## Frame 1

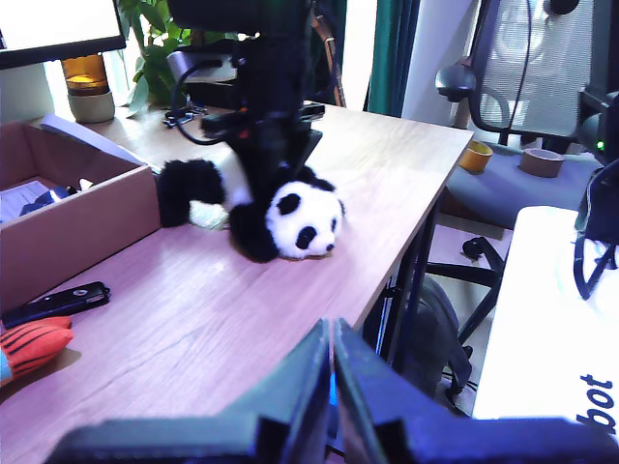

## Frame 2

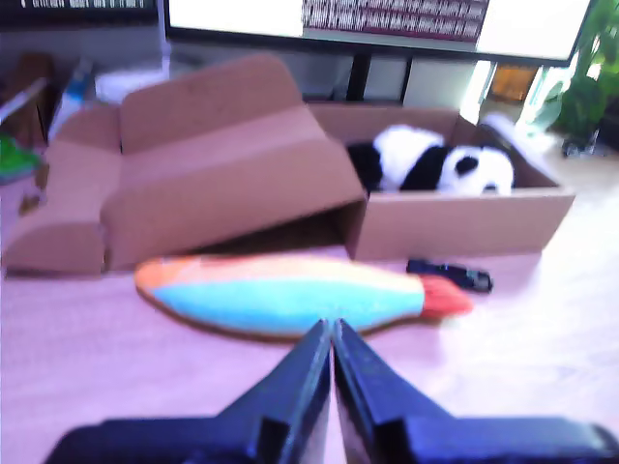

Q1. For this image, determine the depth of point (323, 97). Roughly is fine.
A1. 70cm

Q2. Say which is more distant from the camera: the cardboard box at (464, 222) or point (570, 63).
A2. point (570, 63)

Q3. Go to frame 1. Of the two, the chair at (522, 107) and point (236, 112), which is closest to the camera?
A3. point (236, 112)

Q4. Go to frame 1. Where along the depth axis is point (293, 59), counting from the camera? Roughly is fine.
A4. 36cm

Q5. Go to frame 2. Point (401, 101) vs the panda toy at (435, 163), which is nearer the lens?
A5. the panda toy at (435, 163)

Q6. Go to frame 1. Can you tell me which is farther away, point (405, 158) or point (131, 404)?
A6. point (405, 158)

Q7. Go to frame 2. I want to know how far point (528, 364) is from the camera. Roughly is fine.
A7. 30cm

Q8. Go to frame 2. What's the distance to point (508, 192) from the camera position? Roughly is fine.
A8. 37cm

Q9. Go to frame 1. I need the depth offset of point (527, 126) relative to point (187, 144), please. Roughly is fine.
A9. 63cm

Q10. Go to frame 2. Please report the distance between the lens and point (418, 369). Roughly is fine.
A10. 29cm

